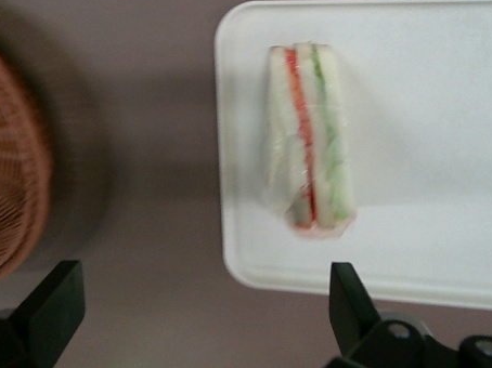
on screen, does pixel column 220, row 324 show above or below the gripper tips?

Below.

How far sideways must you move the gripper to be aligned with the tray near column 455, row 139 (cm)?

18.9 centimeters right.

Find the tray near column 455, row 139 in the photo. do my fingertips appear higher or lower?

Lower.

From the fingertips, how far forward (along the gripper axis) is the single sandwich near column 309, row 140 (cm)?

13.5 centimeters.

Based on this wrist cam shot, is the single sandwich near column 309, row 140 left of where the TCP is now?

No.

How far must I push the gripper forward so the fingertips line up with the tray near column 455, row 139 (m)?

0.183 meters.

